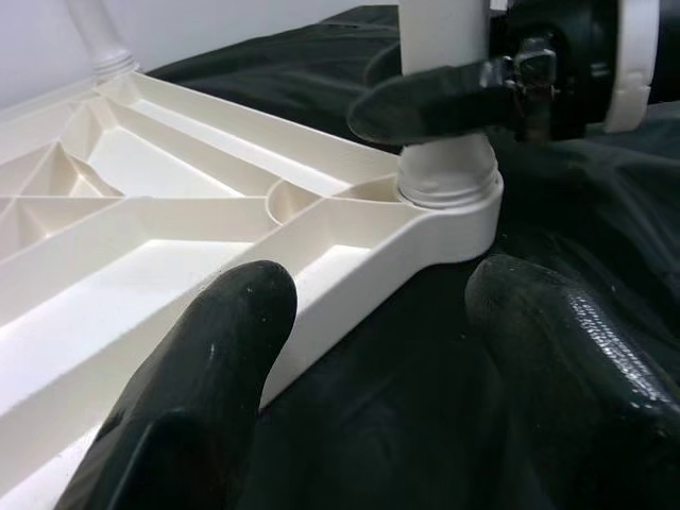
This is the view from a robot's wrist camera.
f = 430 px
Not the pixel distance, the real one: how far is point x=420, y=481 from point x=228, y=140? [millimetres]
285 mm
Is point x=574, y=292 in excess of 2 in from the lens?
yes
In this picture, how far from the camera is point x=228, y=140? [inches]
13.5 in
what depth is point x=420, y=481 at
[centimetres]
13.9 cm
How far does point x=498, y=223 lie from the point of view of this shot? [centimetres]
22.8 cm
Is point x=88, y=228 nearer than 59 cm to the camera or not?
yes
